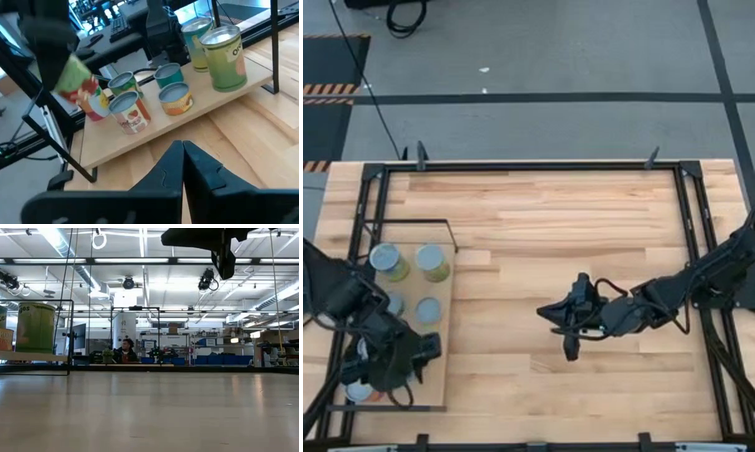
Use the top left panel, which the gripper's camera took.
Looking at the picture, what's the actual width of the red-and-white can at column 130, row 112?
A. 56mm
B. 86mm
A
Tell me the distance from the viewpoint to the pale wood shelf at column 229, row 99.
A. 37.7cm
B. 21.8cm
A
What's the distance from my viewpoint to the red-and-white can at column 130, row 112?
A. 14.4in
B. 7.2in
A
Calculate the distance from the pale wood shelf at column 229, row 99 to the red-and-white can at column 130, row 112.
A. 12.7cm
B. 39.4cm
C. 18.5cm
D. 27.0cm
C
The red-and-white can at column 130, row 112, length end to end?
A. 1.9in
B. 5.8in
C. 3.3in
C
